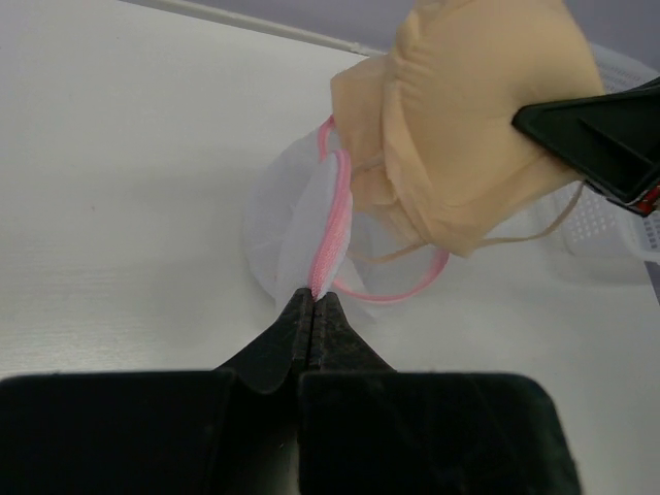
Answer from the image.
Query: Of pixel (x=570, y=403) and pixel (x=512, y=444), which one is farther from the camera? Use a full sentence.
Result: Of pixel (x=512, y=444) and pixel (x=570, y=403), the one farther from the camera is pixel (x=570, y=403).
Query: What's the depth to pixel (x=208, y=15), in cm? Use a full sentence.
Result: From where the picture was taken, pixel (x=208, y=15) is about 46.2 cm away.
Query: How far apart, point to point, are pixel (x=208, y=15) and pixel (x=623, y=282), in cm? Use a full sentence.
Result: Measured point to point, pixel (x=208, y=15) and pixel (x=623, y=282) are 71.2 cm apart.
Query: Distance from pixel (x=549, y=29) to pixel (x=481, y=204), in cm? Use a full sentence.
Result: Taking depth into account, pixel (x=481, y=204) and pixel (x=549, y=29) are 10.3 cm apart.
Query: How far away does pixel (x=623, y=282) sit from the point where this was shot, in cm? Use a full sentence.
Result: The picture puts pixel (x=623, y=282) at a depth of 64.0 cm.
